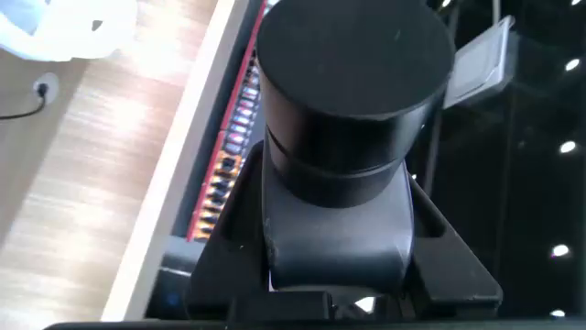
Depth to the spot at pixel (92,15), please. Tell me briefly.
It's 42.6 centimeters away.
